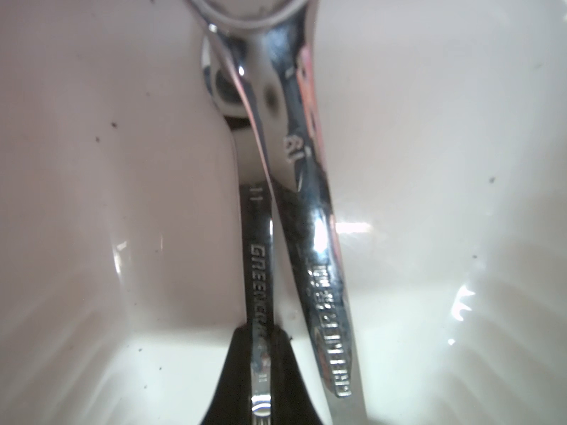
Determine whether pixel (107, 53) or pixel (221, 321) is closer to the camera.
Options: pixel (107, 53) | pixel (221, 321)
pixel (107, 53)

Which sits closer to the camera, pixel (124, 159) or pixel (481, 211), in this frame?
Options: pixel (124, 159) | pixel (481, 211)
pixel (124, 159)

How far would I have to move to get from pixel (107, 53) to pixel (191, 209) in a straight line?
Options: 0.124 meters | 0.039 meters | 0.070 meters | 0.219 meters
0.039 meters

